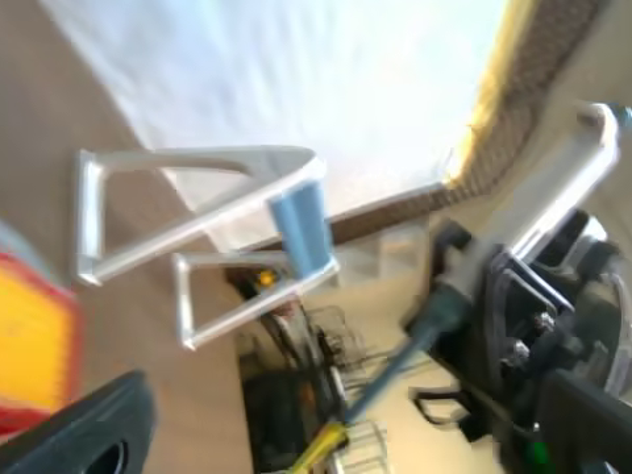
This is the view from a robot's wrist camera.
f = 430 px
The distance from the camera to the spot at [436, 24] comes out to 72.3 cm.
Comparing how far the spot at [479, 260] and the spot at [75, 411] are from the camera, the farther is the spot at [479, 260].
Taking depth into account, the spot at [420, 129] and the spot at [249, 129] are 39.4 cm apart.
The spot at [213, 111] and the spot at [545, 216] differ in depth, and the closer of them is the spot at [545, 216].
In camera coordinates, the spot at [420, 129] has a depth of 96.3 cm.
